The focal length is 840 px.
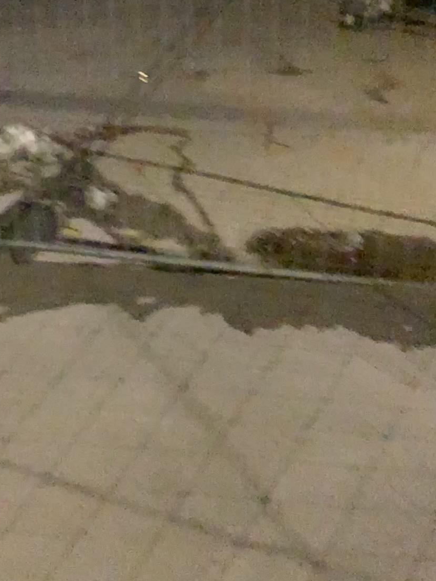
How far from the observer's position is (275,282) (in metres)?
3.35

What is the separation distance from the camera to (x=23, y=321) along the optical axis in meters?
3.15

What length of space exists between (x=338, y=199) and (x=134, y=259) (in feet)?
4.26

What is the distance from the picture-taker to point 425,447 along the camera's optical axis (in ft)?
7.70

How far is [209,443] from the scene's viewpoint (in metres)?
2.40

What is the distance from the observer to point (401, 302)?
314cm

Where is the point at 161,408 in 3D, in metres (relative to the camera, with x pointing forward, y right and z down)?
(2.57, -0.17, 0.36)

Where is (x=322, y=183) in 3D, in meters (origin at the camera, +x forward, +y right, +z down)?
(4.54, 0.57, -0.58)

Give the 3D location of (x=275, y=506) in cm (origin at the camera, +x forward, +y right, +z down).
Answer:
(216, 14, 54)

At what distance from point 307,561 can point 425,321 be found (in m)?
1.24

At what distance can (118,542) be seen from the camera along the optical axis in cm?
206

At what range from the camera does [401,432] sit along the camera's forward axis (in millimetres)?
2414

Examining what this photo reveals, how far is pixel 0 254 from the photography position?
3803 millimetres

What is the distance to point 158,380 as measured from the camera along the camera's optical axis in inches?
107
